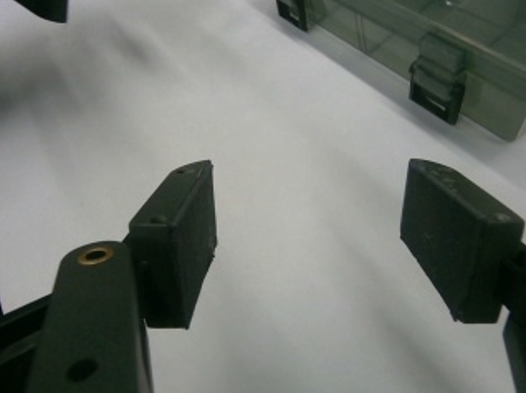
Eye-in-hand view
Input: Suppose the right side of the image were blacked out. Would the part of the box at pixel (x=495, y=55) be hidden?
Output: Yes.
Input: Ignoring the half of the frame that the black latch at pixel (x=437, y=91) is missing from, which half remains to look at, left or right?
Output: Right.
